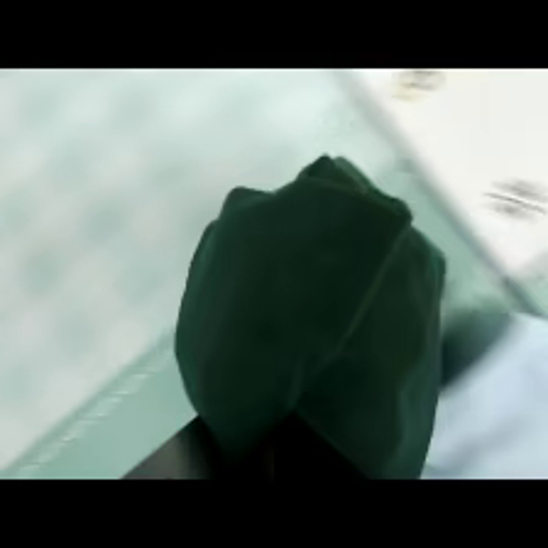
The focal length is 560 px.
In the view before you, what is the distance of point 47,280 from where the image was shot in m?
0.58

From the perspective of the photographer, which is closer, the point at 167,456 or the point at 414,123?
the point at 167,456

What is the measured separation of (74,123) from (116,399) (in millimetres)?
290

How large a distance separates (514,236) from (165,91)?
14.04 inches

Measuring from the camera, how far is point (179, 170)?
1.817ft

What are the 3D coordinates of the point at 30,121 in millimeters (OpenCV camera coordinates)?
(-220, -195, 596)

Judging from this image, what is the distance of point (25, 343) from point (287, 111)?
0.35 metres

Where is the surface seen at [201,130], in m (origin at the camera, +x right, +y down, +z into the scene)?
(-0.036, -0.171, 0.552)

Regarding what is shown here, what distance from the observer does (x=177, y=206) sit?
1.806 feet

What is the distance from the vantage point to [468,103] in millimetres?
484

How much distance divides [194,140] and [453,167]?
0.24 metres

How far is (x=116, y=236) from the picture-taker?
564 mm

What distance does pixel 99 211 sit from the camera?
1.882 ft

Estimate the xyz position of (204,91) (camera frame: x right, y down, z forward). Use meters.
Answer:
(-0.033, -0.211, 0.555)

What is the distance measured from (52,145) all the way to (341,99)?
11.83 inches

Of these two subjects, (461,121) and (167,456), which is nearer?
(167,456)

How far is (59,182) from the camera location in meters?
0.59

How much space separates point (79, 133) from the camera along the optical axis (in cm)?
58.4

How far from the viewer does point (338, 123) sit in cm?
51.4

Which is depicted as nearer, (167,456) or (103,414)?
(167,456)

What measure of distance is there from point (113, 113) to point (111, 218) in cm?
11.0
